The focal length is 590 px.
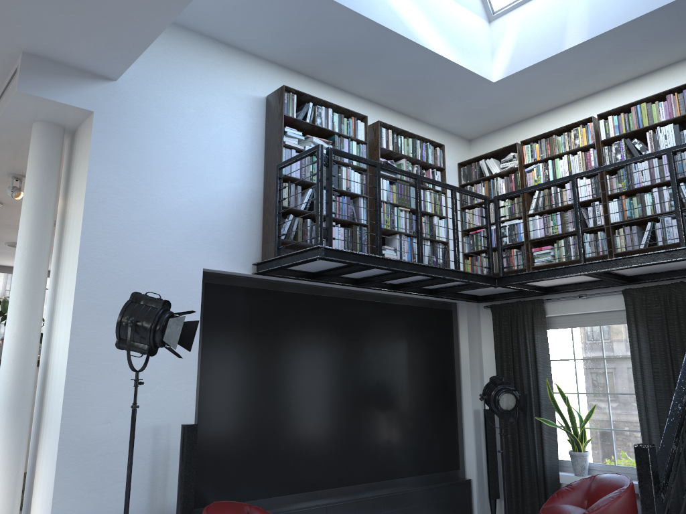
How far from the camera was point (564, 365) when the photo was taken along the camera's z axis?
6341mm

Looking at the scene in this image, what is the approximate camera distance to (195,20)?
5.08m

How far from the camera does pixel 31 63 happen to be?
4.29 meters

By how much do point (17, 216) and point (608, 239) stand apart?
683 cm

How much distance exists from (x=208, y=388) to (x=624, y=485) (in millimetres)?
3620

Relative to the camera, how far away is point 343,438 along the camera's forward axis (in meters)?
5.60

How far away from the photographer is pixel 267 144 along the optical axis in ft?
17.9

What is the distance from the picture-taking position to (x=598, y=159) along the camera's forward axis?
596 cm

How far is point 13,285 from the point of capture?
173 inches

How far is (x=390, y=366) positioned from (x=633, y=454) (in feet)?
8.00

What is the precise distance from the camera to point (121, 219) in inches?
177

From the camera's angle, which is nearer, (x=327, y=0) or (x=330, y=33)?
(x=327, y=0)

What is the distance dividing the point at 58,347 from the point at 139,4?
2.45m

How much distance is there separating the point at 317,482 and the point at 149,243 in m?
2.61

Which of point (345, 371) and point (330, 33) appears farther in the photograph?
point (345, 371)

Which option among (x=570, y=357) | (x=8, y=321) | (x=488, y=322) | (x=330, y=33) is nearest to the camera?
(x=8, y=321)

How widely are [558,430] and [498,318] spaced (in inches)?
51.8

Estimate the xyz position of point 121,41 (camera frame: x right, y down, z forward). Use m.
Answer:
(-1.54, -1.34, 4.14)

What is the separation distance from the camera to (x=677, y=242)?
207 inches

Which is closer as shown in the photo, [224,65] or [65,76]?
[65,76]

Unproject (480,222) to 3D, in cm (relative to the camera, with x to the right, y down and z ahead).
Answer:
(162, -13, 699)

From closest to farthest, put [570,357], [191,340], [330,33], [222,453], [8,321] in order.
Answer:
[191,340] → [8,321] → [222,453] → [330,33] → [570,357]

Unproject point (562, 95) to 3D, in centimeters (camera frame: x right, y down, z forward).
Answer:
(238, -150, 644)
